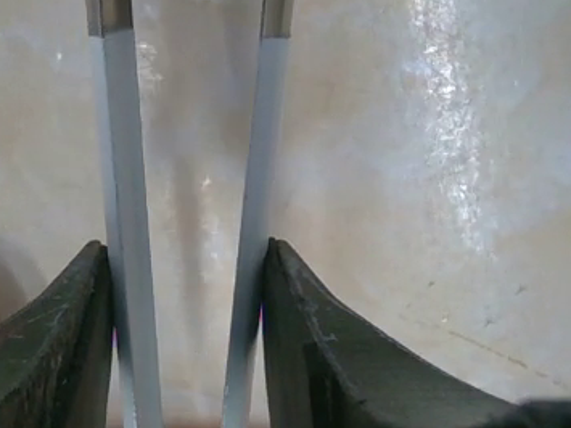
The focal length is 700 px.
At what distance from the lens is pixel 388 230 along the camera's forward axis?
0.188m

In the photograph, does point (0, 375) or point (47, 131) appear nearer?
point (0, 375)

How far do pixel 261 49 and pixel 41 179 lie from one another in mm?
69

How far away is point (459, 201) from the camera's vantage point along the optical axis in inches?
7.25

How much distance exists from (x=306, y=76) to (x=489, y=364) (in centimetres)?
9.9

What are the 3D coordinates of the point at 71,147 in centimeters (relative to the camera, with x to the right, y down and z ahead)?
(-5.6, -1.7, 17.6)

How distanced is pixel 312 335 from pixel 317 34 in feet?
0.297

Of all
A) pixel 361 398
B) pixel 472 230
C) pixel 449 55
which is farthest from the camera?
pixel 472 230

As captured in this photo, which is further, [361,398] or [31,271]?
[31,271]

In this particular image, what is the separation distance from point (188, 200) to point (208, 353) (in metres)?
0.049

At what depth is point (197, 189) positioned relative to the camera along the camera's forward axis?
18.2cm

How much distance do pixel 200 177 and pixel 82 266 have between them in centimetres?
6.3

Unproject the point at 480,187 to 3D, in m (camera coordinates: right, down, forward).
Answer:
(0.049, -0.007, 0.182)

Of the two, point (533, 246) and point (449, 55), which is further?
point (533, 246)

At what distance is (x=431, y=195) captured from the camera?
18.3cm

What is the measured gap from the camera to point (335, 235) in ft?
0.618

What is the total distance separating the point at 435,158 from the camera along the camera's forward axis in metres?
0.179

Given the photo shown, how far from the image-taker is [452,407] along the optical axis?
0.069 m

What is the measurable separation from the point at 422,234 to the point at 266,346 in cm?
7.3

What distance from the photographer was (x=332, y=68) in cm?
16.8

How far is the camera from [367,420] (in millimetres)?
61

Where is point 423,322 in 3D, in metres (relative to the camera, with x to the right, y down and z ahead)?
(0.038, 0.030, 0.201)

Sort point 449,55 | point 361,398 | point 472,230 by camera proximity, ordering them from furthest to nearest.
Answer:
point 472,230 → point 449,55 → point 361,398
